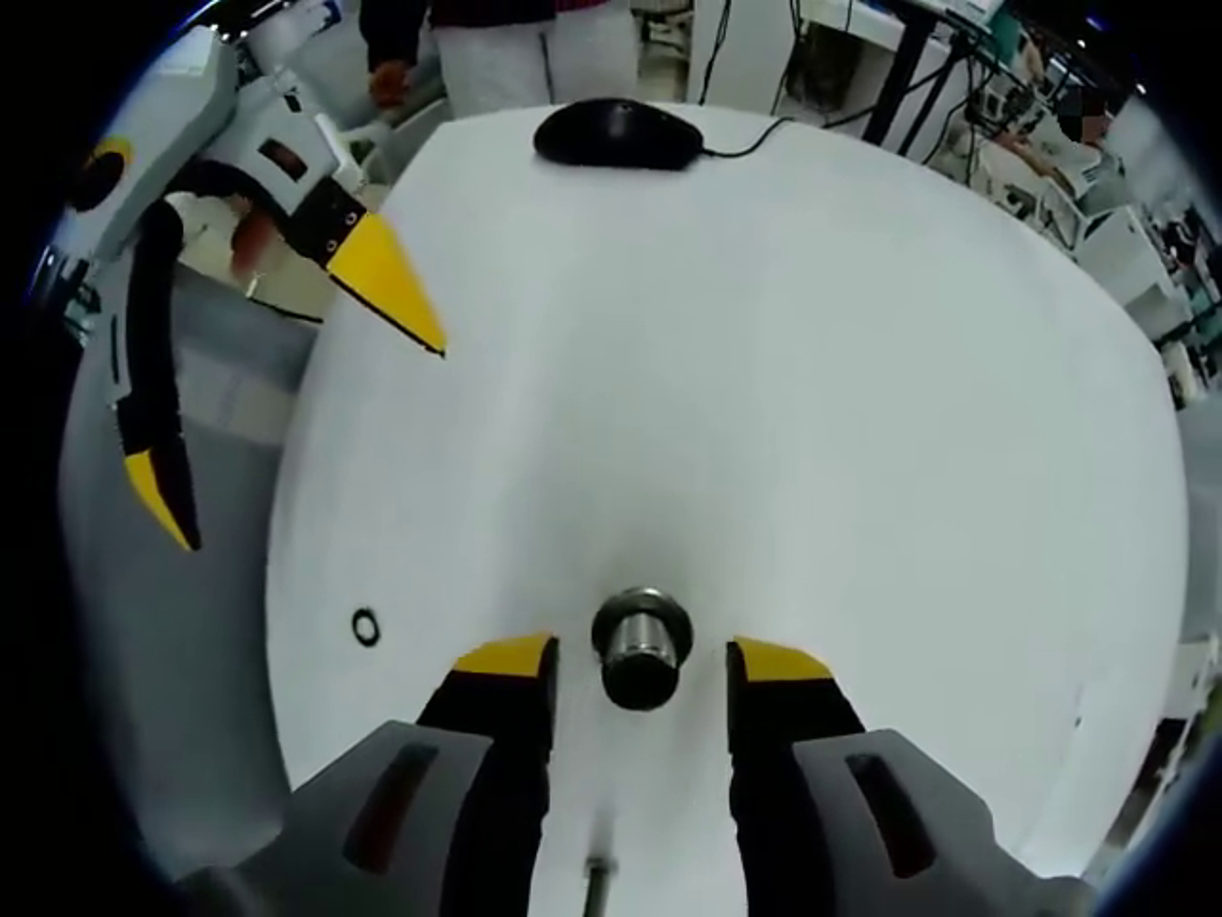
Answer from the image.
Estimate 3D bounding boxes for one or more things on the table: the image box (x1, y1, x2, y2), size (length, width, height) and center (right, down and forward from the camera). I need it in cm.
1. metal cylinder: [592, 586, 693, 711]; [3.3, 2.6, 6.9]; [0.9, 5.5, 11.9] cm

